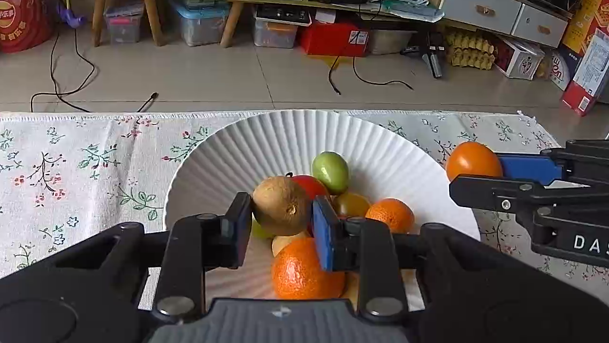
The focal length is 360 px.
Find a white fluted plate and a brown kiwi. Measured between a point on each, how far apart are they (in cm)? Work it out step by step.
White fluted plate: at (244, 143), depth ≈ 26.1 cm
Brown kiwi: at (282, 205), depth ≈ 14.9 cm
Offset in the image plane ≈ 3.4 cm
Depth offset = 26.1 - 14.9 = 11.2 cm
Straight-line distance = √(offset in the image plane² + depth offset²) = √(3.4² + 11.2²) = 11.7 cm
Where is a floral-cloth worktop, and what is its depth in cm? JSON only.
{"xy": [53, 167], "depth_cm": 24.7}
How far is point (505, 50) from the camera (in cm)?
141.2
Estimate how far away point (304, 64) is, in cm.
113.8
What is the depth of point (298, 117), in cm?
28.7
